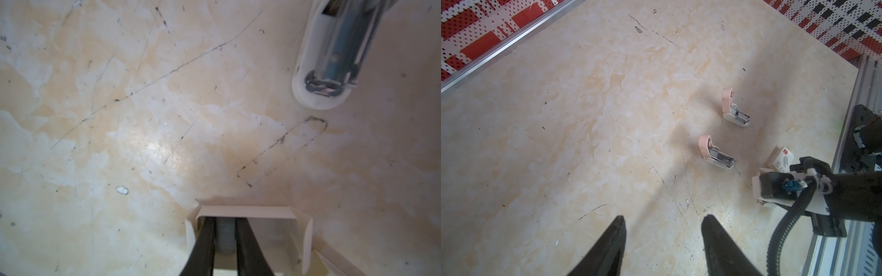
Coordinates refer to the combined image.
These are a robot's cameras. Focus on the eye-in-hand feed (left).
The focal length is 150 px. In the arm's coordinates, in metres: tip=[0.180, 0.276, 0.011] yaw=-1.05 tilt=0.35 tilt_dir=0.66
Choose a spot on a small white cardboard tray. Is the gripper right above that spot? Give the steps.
Small white cardboard tray: at (245, 212)
Spot straight below the gripper: (222, 222)
Gap right in the picture: about 0.015 m
Gap up in the picture: about 0.008 m
Picture right, in the arm's axes = (cos(yaw), sin(yaw)) = (cos(-1.05), sin(-1.05)) = (0.498, -0.867)
Picture up, in the arm's axes = (-sin(yaw), cos(yaw)) = (0.867, 0.498)
Move = gap right * picture right + gap up * picture up = 0.015 * (0.498, -0.867) + 0.008 * (0.867, 0.498) = (0.014, -0.009) m
Goal = tip + move = (0.180, 0.276) + (0.014, -0.009) = (0.194, 0.267) m
Length of the move = sqrt(0.014^2 + (-0.009)^2) = 0.017 m
Lined up (within 0.02 m)? 0.017 < 0.02, so yes
